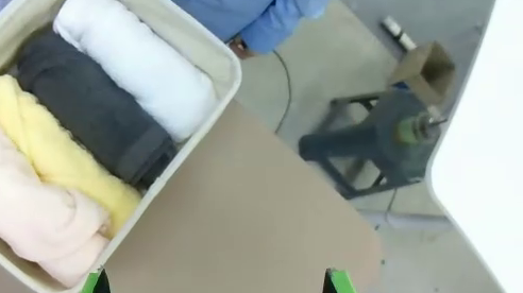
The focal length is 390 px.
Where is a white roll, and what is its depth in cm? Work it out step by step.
Position in the image: (134, 58)
Opposite edges: (116, 82), (158, 36)
Apparent span = √((158 − 116)² + (82 − 36)²) = 62 px
True span ≈ 6.7 cm
Distance from the camera = focal length × true span ÷ apparent span = 390 × 6.7 ÷ 62 = 42.1 cm
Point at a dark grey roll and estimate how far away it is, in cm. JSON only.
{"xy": [91, 110], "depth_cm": 37.7}
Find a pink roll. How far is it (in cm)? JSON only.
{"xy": [6, 192], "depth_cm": 30.4}
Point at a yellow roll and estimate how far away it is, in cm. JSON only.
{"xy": [58, 154], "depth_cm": 37.0}
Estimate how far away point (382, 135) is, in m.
1.137
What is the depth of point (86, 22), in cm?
37.3
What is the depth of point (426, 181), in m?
0.603
